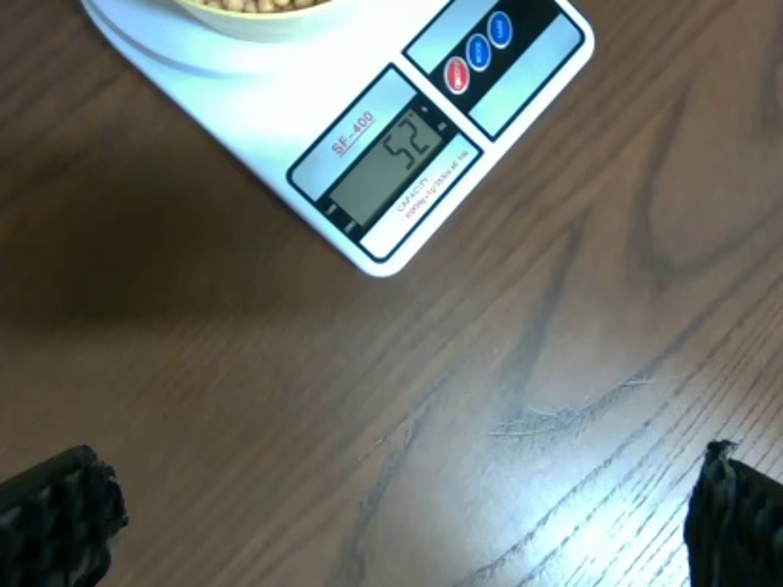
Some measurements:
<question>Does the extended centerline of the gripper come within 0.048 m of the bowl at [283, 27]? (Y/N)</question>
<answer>N</answer>
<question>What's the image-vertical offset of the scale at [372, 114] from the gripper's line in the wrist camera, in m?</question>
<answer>up by 0.019</answer>
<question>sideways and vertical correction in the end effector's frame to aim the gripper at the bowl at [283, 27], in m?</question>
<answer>left by 0.045 and up by 0.056</answer>
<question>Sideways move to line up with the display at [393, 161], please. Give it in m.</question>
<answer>left by 0.006</answer>
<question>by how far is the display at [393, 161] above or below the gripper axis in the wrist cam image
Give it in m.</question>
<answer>up by 0.001</answer>
